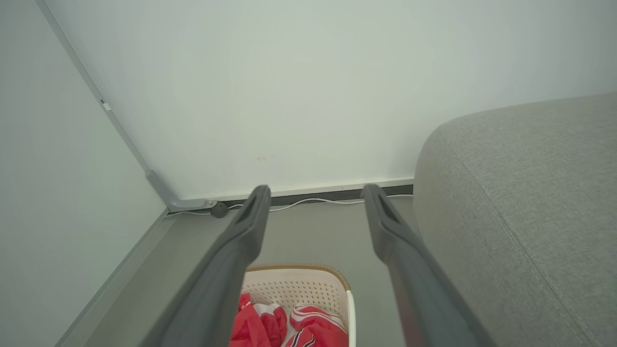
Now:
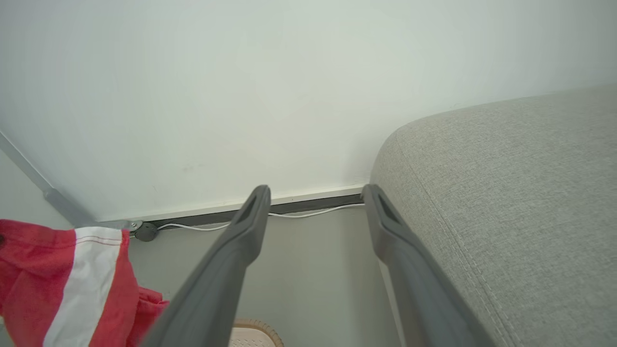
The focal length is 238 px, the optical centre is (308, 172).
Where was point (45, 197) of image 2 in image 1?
[146, 177]
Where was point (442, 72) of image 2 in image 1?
[482, 79]
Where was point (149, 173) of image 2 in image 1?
[229, 161]
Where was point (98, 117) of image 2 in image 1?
[198, 114]
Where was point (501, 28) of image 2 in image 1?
[534, 42]
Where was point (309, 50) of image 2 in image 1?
[368, 62]
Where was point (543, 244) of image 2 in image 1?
[546, 188]
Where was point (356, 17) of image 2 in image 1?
[409, 36]
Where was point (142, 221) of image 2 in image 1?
[217, 201]
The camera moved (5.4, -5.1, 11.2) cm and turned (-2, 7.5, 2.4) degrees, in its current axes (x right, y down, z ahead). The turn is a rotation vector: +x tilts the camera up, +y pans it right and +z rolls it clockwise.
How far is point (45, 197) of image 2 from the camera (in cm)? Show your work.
Match in image 1: (146, 177)
Lens distortion: too large to triangulate
Estimated depth ≈ 56.4 cm
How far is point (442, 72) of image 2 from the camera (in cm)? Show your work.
Match in image 1: (482, 79)
Lens distortion: small
Corrected for the turn = (482, 79) rotated by (2, -7.5, -2.4) degrees = (436, 71)
Shift in x = 436 − 442 = -6 px, too small to triangulate
Estimated depth ≈ 44.5 cm
